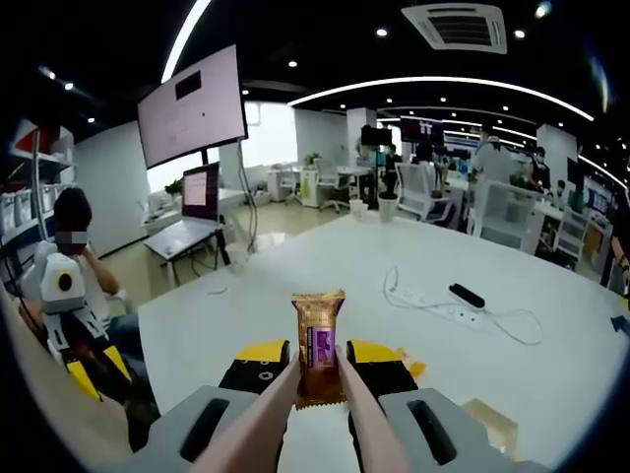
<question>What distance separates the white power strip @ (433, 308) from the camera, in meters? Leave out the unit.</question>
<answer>0.424</answer>
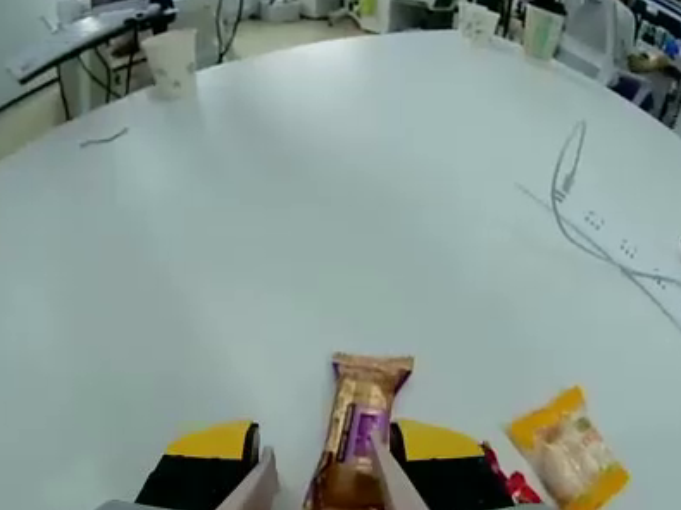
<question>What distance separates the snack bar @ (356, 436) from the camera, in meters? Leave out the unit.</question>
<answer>0.141</answer>
